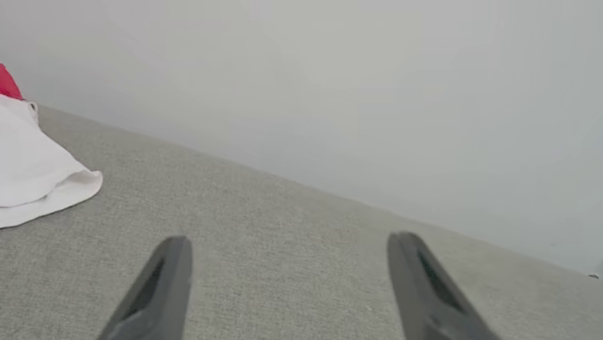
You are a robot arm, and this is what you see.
[INFO] the surface at (31, 232)–the surface at (602, 322) distance: 49 centimetres
[INFO] dist the surface at (381, 132) to the surface at (7, 102): 44 centimetres
[INFO] the surface at (7, 102) depth from viewpoint: 34 centimetres
[INFO] closest between the surface at (31, 232) and the surface at (381, 132): the surface at (31, 232)
[INFO] straight-line distance the surface at (537, 24) to the surface at (273, 40): 33 centimetres
[INFO] distance camera to the surface at (602, 322): 47 centimetres
[INFO] estimated depth of the surface at (2, 51): 54 centimetres
